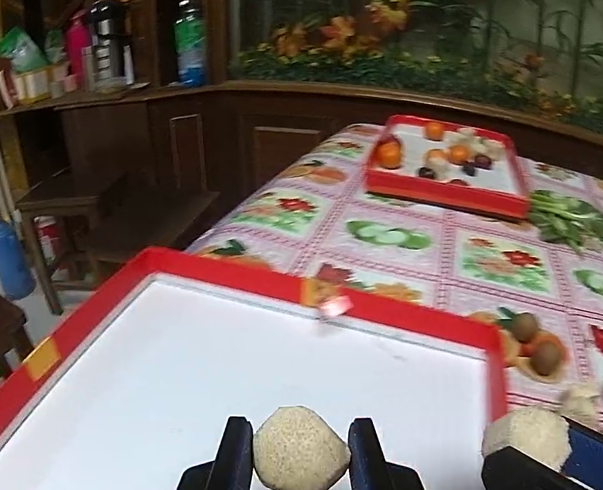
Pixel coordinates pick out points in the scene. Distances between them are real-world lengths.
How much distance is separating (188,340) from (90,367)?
0.222 ft

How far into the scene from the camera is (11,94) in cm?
150.7

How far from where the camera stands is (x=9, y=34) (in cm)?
136.7

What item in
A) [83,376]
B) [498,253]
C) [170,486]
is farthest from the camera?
[498,253]

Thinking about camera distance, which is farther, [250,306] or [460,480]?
[250,306]

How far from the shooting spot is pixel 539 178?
62.5 cm

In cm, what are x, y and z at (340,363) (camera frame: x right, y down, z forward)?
(2.4, 7.3, 26.4)

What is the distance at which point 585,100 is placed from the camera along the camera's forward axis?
119.4cm

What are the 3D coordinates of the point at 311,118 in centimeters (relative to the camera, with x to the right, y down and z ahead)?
(3.3, -42.0, 140.6)

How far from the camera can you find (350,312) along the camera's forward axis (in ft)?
0.950

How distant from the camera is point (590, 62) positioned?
1146 millimetres

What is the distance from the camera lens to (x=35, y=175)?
1792 millimetres

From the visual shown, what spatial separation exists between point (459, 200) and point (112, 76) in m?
1.560

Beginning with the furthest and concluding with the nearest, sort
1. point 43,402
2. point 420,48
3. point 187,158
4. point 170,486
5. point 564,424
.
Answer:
point 187,158 → point 420,48 → point 43,402 → point 170,486 → point 564,424

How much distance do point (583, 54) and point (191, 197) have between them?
4.499ft

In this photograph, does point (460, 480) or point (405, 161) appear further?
point (405, 161)

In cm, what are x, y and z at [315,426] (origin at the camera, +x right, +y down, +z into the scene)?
(0.4, 4.9, 11.2)

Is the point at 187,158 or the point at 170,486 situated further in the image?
the point at 187,158

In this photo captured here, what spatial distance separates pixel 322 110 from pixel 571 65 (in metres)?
0.868

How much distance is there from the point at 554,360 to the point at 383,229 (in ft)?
0.738

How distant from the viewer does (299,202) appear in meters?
0.479

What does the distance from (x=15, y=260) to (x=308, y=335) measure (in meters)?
1.703

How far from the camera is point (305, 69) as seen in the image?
4.556 ft
